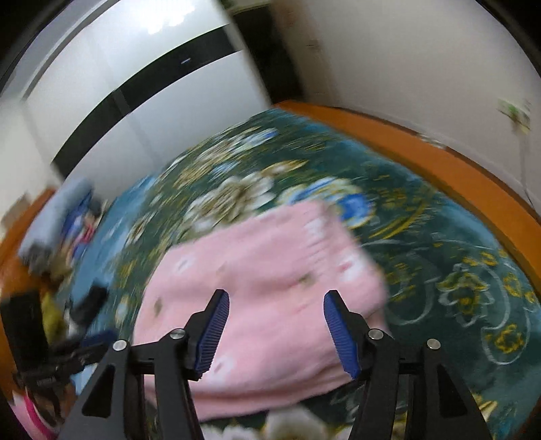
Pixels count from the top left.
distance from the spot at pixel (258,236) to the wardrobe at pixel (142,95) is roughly 69.9 inches
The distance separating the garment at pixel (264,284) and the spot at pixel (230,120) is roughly 65.3 inches.
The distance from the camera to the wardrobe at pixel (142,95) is 43.8 inches.
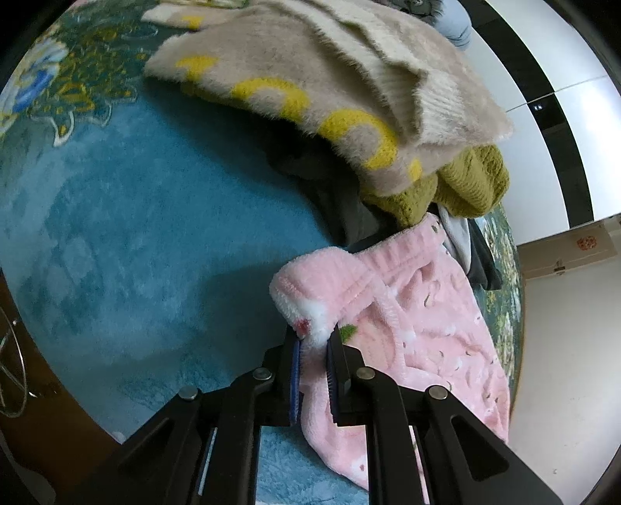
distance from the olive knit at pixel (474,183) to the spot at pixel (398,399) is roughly 11.9 inches
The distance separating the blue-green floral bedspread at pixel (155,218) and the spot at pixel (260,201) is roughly 3.2 inches.
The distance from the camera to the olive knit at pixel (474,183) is 9.6 inches.
